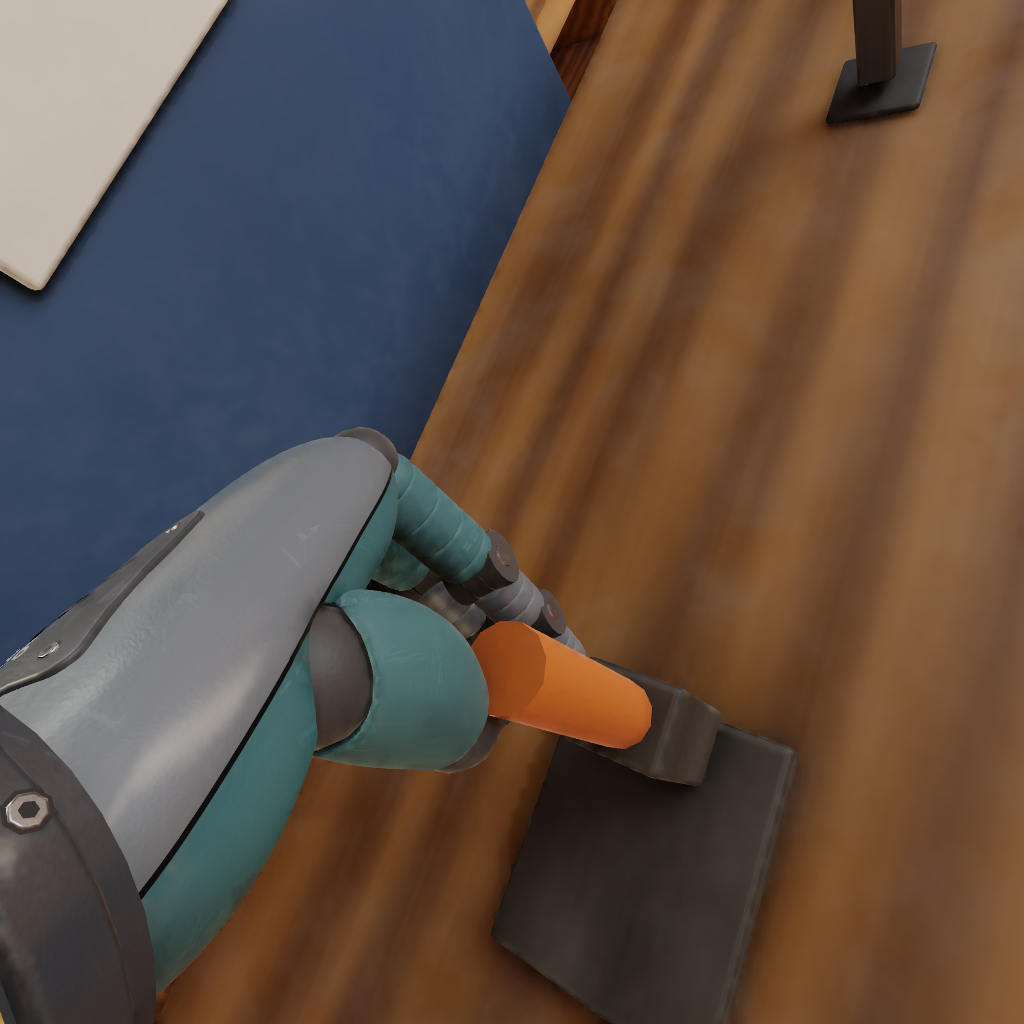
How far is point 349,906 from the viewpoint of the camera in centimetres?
27.3

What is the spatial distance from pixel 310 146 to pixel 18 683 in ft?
1.58

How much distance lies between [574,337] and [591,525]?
0.371 ft

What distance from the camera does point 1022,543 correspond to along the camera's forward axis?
0.21m

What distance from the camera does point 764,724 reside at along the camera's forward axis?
0.729ft

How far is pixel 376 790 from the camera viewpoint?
0.29m

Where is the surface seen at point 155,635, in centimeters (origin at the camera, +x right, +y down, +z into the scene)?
(-4.5, 1.5, 7.9)

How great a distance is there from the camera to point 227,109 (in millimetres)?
406

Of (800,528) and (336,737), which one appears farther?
(800,528)

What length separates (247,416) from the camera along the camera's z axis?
454mm

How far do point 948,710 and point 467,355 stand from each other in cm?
28.9

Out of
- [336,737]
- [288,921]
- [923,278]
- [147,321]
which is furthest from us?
[147,321]

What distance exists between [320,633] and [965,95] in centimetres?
36.0

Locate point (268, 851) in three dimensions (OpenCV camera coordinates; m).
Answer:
(-0.031, 0.043, 0.079)

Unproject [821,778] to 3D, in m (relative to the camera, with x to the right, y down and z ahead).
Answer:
(0.102, 0.088, 0.208)

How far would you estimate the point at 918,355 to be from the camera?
0.25m

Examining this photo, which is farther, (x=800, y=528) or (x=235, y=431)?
(x=235, y=431)

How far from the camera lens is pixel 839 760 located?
0.680 ft

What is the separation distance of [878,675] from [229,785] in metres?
0.21

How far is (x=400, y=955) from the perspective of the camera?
25.4 cm

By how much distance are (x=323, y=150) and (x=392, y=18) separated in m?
0.13

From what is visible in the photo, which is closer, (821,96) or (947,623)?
(947,623)

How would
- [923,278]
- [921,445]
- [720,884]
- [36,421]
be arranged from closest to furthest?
[720,884] → [921,445] → [923,278] → [36,421]
